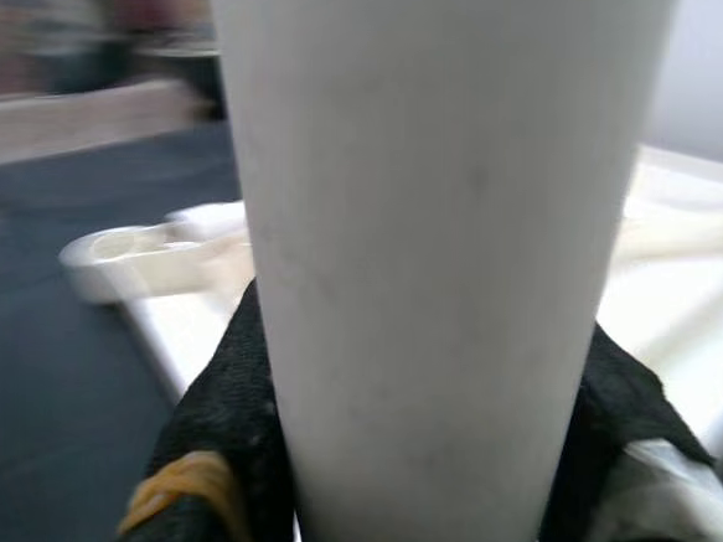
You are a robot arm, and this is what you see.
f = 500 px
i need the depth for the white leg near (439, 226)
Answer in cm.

5.4 centimeters

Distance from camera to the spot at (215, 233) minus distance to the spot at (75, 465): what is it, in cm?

12.8 centimeters

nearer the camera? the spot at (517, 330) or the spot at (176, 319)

The spot at (517, 330)

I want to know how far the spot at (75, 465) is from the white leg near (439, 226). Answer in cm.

20.9 centimeters

